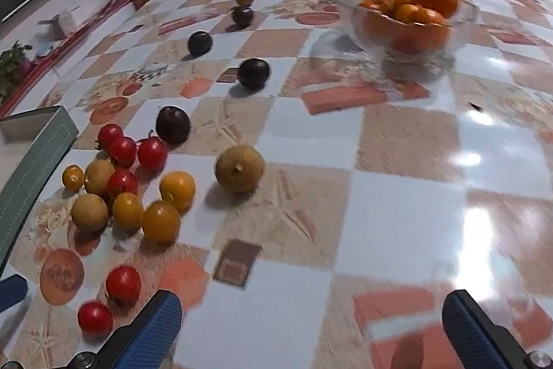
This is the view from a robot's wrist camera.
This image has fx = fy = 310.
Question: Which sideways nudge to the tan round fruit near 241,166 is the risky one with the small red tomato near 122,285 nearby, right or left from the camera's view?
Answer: left

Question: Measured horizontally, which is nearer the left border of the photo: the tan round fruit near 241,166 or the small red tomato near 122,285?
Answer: the small red tomato

